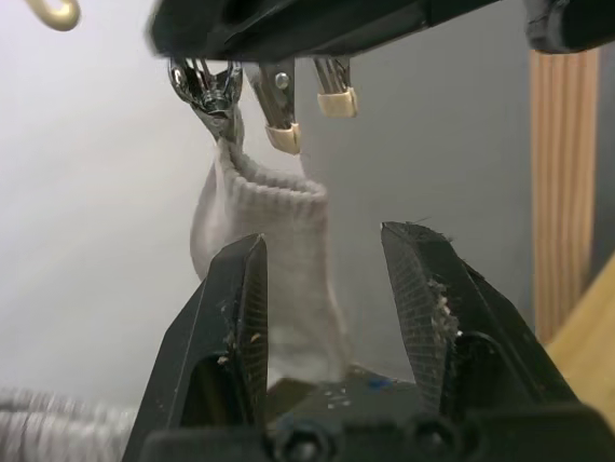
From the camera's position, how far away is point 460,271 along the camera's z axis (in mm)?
77

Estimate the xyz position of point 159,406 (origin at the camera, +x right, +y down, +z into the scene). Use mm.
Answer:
(-22, 26, 62)

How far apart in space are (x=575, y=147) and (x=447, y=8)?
0.314 metres

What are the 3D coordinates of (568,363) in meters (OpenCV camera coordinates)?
(0.171, 0.087, 0.283)

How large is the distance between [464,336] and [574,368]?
26.9 cm

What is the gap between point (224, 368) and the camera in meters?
0.065

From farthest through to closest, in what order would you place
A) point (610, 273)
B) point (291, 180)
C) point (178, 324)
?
1. point (610, 273)
2. point (291, 180)
3. point (178, 324)

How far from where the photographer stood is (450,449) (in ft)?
0.170

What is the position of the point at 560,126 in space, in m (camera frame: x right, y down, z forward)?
(0.198, -0.081, 0.332)

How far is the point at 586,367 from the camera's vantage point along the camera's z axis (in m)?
0.277

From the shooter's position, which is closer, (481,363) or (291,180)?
(481,363)

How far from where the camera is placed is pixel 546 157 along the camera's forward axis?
13.91 inches

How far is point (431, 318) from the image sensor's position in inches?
2.85

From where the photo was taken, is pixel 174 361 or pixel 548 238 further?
pixel 548 238

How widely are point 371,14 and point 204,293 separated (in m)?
0.057

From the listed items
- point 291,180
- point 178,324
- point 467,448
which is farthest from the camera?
point 291,180

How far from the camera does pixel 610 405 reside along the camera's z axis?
0.253 meters

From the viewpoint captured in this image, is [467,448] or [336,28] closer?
[467,448]

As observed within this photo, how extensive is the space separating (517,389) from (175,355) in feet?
0.168

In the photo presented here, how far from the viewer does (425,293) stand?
7.4 centimetres

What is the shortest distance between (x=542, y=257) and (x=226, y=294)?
1.259ft

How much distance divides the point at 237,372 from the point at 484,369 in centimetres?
3.8

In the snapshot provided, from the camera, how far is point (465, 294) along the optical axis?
72mm
